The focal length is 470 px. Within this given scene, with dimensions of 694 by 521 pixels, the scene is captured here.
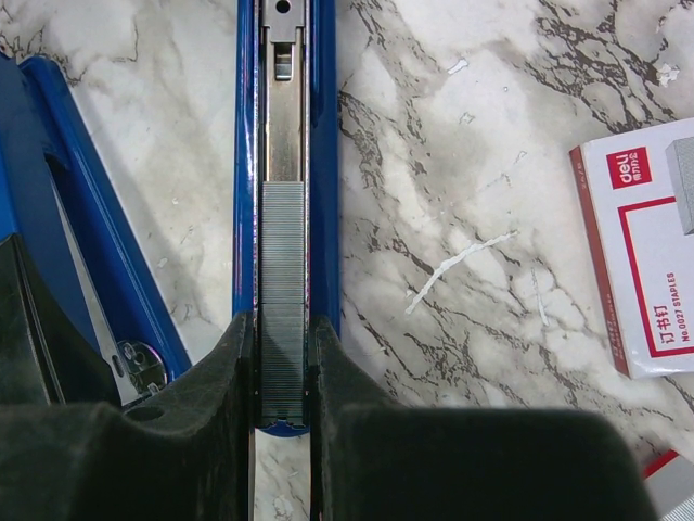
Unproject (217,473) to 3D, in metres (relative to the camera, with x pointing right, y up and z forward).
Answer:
(-0.017, -0.028, 0.060)

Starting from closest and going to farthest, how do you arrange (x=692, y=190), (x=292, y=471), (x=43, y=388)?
(x=43, y=388)
(x=692, y=190)
(x=292, y=471)

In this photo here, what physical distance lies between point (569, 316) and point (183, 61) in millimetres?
160

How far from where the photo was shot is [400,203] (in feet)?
0.521

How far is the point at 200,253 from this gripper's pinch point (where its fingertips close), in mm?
48

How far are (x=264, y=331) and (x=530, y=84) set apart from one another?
0.368ft

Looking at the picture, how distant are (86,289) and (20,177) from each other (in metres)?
0.041

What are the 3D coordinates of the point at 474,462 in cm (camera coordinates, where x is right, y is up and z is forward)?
(0.8, -1.4, 3.2)

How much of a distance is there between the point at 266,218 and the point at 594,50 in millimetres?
112

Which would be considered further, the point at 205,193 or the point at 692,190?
the point at 205,193

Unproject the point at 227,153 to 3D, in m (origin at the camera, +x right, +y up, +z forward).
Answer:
(-0.044, 0.039, 0.169)

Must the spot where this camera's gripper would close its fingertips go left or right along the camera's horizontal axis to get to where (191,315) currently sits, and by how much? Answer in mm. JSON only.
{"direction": "left", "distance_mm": 40}

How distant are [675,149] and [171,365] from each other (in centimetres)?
17.1

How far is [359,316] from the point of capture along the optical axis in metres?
0.161

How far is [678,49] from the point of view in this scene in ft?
0.479

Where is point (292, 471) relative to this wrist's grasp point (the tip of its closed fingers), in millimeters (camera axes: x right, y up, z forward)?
(-1, -55, 17)

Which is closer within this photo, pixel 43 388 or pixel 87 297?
pixel 43 388

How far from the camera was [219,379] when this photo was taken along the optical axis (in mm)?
89

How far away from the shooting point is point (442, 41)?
15.7cm

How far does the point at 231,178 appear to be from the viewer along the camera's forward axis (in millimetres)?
169

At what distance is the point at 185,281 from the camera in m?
0.172

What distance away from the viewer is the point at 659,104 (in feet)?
0.481

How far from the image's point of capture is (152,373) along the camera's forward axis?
0.163 metres

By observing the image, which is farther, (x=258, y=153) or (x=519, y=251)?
(x=519, y=251)

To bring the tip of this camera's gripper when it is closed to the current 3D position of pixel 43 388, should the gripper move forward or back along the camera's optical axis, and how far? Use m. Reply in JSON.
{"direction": "back", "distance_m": 0.033}

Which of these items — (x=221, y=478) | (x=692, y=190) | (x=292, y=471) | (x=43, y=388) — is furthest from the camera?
(x=292, y=471)

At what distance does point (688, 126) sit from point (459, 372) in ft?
0.309
